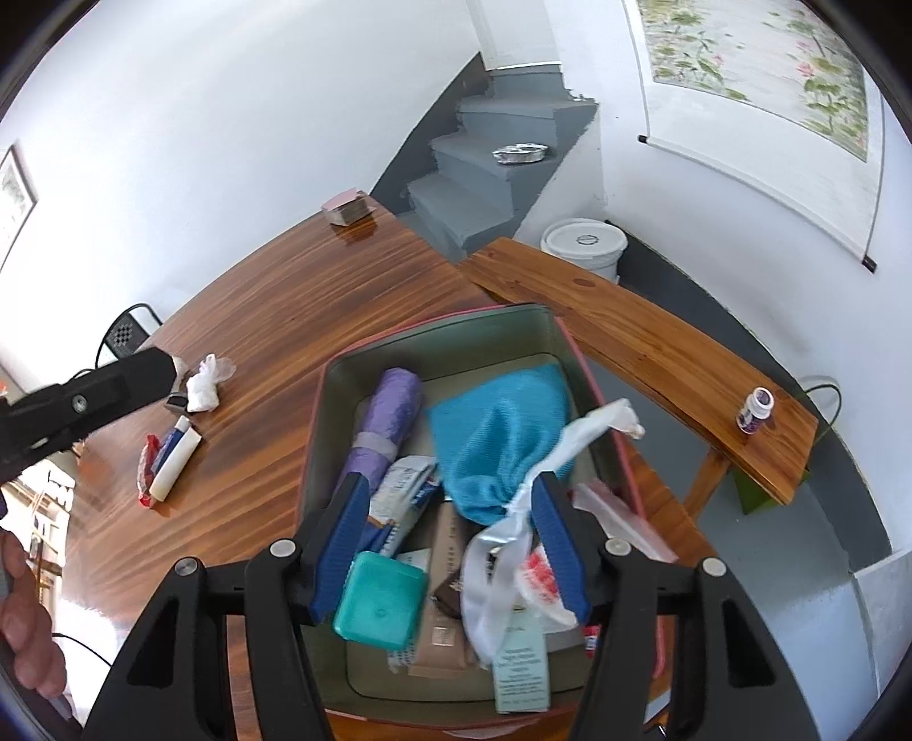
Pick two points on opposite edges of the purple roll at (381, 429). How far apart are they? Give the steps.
Real size ≈ 3.2 cm
Endpoints: (363, 422), (404, 439)
Apparent size = √((404 - 363)² + (439 - 422)²) = 44 px
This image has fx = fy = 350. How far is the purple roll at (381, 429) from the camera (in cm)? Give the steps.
Depth = focal length · real size / apparent size = 350 · 3.2 / 44 = 25.5 cm
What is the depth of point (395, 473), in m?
0.213
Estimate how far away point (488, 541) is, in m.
0.150
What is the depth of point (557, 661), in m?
0.139
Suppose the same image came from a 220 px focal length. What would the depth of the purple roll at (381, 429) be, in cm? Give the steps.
Depth = focal length · real size / apparent size = 220 · 3.2 / 44 = 16.0 cm
